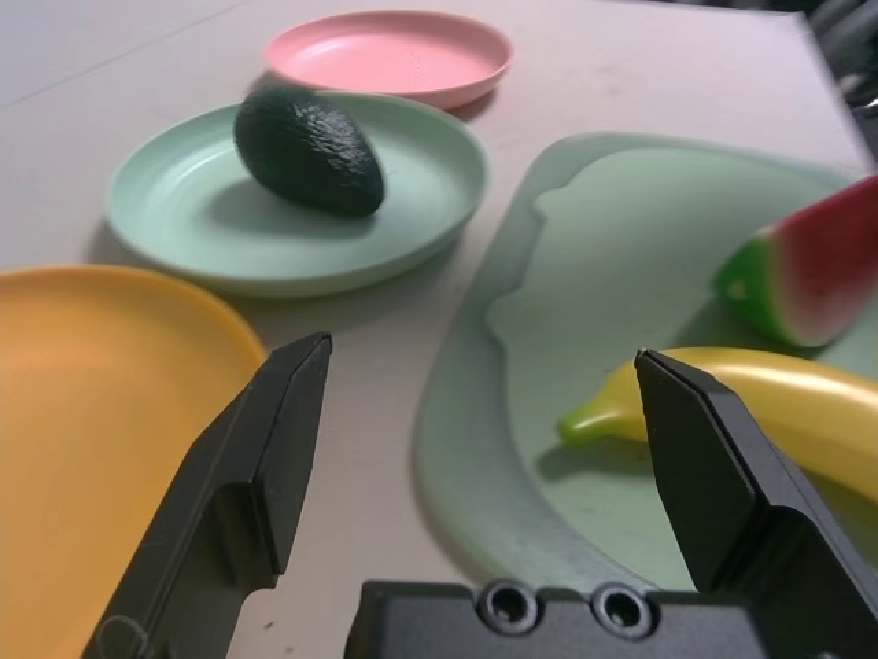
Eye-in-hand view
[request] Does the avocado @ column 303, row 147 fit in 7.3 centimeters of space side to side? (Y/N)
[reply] Y
